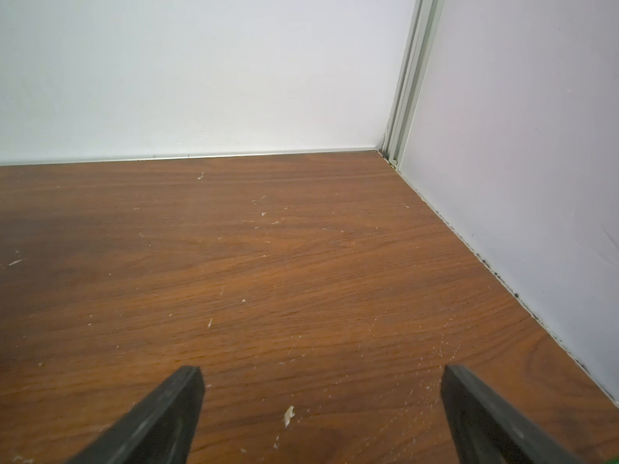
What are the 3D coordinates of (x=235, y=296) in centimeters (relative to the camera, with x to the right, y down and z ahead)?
(-6.5, 5.3, 22.8)

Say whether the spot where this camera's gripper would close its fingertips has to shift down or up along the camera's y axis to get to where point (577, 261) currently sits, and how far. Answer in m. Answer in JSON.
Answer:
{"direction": "up", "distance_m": 0.026}

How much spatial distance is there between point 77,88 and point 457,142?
51.8 centimetres

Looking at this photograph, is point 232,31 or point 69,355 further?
point 232,31

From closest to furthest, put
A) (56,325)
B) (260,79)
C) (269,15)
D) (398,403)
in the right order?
1. (398,403)
2. (56,325)
3. (269,15)
4. (260,79)

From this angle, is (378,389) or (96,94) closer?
(378,389)

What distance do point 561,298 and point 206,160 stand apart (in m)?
0.494

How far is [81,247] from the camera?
0.264 metres

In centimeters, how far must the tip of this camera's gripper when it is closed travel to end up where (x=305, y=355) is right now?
10.7

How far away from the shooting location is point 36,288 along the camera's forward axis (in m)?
0.222

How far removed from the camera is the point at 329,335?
8.24 inches

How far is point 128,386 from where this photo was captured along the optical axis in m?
0.169

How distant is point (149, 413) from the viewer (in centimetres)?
6.7

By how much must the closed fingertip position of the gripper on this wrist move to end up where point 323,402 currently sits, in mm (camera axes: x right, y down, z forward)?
(5, 54, 78)

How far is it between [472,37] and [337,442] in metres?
0.418

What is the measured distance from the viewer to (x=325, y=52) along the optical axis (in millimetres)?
385

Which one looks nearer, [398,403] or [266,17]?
[398,403]

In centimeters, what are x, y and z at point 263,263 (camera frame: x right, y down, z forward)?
(-4.6, 3.0, 26.4)

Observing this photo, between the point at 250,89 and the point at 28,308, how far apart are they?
13.65 inches

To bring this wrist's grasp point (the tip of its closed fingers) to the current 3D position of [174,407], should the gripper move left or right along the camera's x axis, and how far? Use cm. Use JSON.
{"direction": "left", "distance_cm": 4.4}

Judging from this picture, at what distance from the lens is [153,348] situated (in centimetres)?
18.8

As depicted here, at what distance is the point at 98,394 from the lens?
0.543 feet

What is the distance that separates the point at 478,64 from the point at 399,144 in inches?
6.33

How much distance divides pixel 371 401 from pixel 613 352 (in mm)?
224

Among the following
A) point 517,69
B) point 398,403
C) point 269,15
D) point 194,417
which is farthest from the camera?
point 269,15

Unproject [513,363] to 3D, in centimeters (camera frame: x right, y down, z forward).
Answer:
(15.7, 9.5, 20.3)

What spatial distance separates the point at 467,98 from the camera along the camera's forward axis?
338 millimetres
